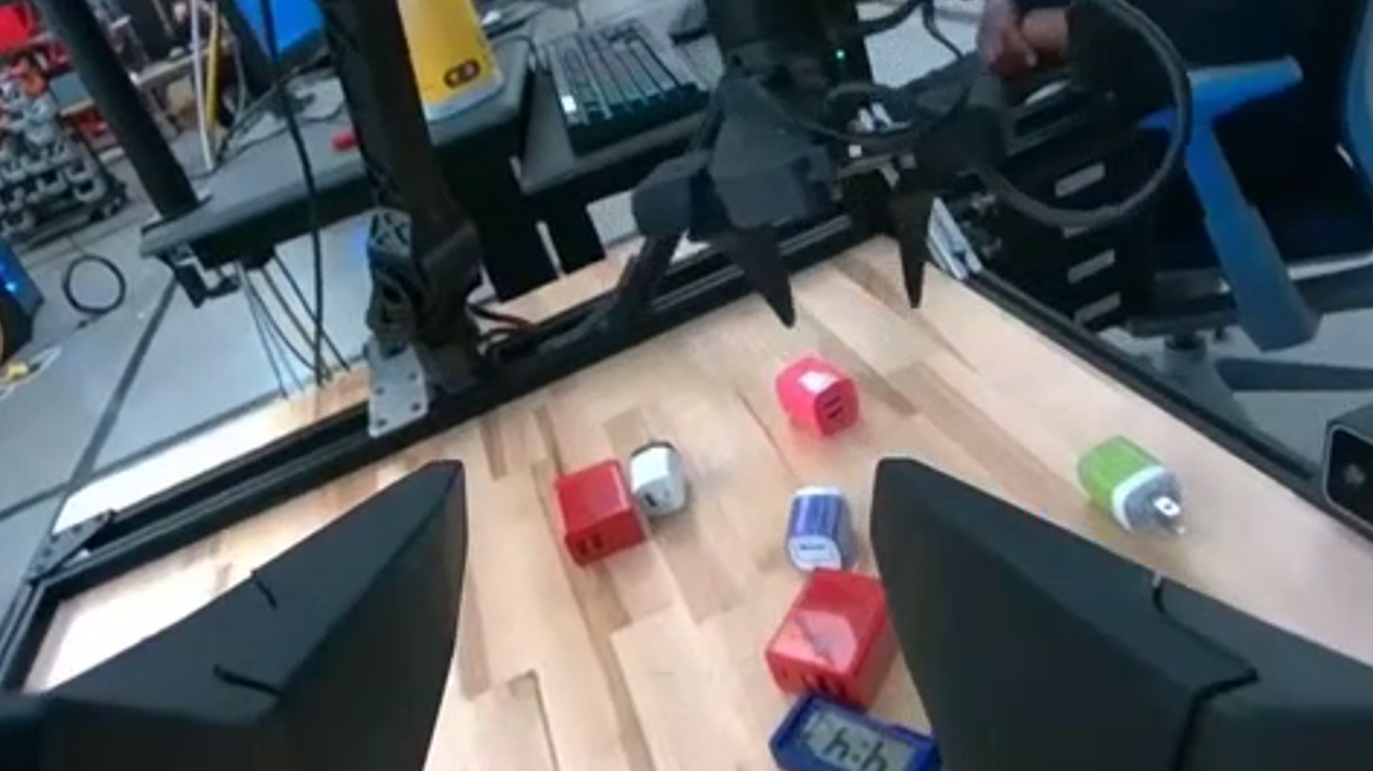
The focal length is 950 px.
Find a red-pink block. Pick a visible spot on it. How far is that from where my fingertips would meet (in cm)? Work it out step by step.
Where the fingertips would meet: at (677, 494), depth ≈ 11.0 cm
Red-pink block: at (818, 402), depth ≈ 57.0 cm
Ahead = object depth - fingertip depth = 57.0 - 11.0 = 46.0 cm
Right of the fingertips ≈ 12.8 cm
Down from the fingertips ≈ 2.5 cm
Total distance = √(ahead² + right² + down²) = √(46.0² + 12.8² + 2.5²) = 47.8 cm
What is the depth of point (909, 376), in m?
0.599
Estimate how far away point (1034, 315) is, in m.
0.607
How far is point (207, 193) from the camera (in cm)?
111.1
